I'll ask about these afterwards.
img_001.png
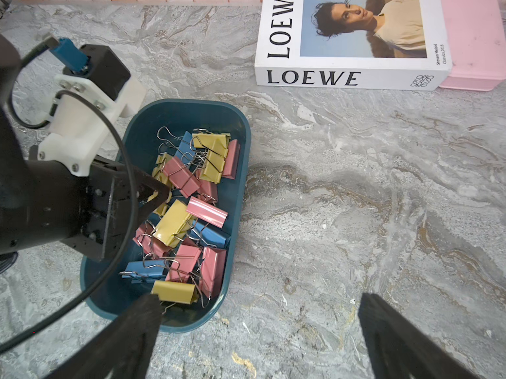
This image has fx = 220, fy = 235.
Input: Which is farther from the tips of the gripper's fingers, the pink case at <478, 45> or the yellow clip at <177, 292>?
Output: pink case
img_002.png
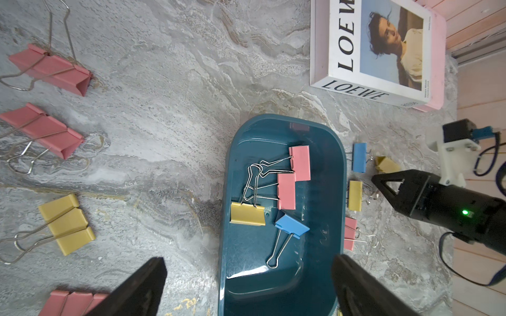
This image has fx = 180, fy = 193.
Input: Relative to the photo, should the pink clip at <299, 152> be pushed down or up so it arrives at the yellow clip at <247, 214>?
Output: down
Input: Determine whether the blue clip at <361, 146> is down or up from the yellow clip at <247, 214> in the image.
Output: up
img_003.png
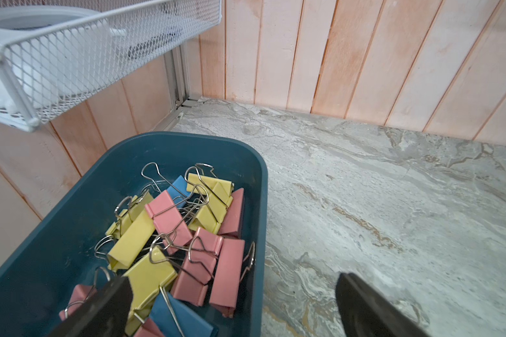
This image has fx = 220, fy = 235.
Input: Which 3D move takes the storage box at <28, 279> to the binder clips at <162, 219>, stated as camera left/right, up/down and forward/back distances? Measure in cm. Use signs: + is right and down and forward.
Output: [+7.8, -2.6, +5.4]
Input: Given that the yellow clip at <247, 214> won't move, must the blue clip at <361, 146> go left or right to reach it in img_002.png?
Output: left
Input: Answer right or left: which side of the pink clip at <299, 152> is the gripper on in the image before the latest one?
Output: left
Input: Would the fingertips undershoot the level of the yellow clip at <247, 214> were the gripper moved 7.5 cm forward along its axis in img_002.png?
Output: Yes.
